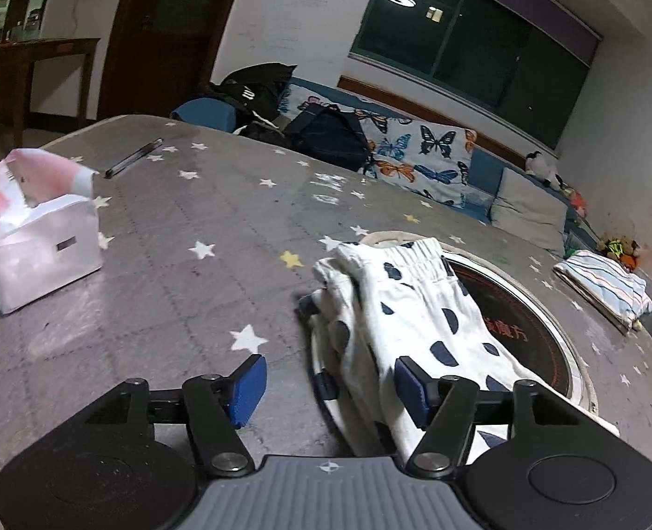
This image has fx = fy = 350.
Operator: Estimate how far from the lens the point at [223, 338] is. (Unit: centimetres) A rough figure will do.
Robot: 20 cm
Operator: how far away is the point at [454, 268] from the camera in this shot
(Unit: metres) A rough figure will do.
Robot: 0.40 m
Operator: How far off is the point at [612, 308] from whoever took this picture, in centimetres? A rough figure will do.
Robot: 46 cm
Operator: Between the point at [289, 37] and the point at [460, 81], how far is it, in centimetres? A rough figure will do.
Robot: 149 cm
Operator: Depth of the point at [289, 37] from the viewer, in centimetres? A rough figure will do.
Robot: 175 cm
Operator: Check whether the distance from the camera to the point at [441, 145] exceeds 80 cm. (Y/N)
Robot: Y
